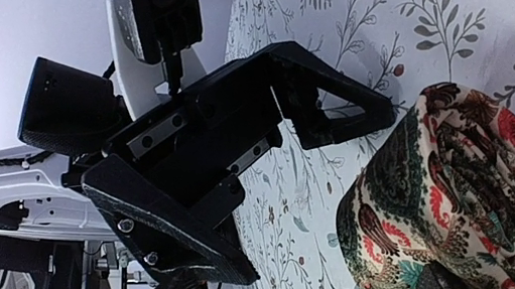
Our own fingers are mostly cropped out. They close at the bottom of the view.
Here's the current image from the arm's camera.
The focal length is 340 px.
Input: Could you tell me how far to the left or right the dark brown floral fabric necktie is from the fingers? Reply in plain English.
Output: Centering the tool tip on the dark brown floral fabric necktie calls for a sideways translation of 3.8 centimetres right.
